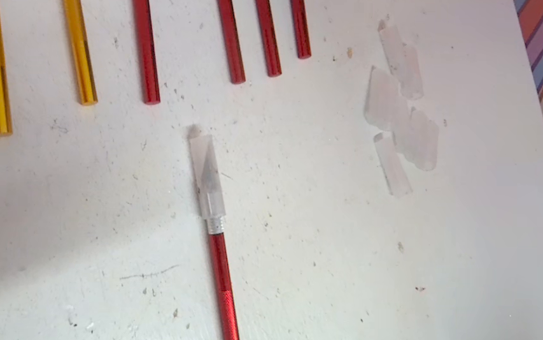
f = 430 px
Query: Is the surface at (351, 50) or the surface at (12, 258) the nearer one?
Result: The surface at (12, 258)
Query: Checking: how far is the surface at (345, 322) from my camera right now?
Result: 29.2 centimeters
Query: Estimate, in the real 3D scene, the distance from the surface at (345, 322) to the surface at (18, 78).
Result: 23.5 centimeters
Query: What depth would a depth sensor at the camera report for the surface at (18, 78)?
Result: 16.2 centimeters
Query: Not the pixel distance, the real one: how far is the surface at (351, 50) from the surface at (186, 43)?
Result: 14.5 centimeters
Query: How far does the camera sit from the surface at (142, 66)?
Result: 20.6 centimeters
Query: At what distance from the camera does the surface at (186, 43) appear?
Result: 23.0 centimeters
